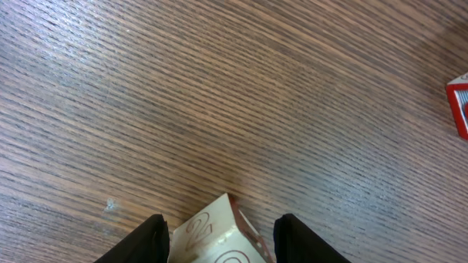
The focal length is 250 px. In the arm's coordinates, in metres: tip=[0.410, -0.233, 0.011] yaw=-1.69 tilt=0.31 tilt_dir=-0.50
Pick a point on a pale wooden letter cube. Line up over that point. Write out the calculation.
Pale wooden letter cube: at (212, 230)
Going straight down, the gripper lands at: (222, 228)
Gap right in the picture ≈ -0.004 m
Gap up in the picture ≈ 0.003 m
Picture right, in the arm's axes = (cos(yaw), sin(yaw)) = (cos(-1.69), sin(-1.69)) = (-0.119, -0.993)
Picture up, in the arm's axes = (-sin(yaw), cos(yaw)) = (0.993, -0.119)
Move = gap right × picture right + gap up × picture up = -0.004 × (-0.119, -0.993) + 0.003 × (0.993, -0.119) = (0.003, 0.004) m
Goal = tip + move = (0.410, -0.233) + (0.003, 0.004) = (0.413, -0.229) m
Distance to move = √(0.003² + 0.004²) = 0.005 m
Already lined up (within 0.02 m)? 0.005 < 0.02, so yes
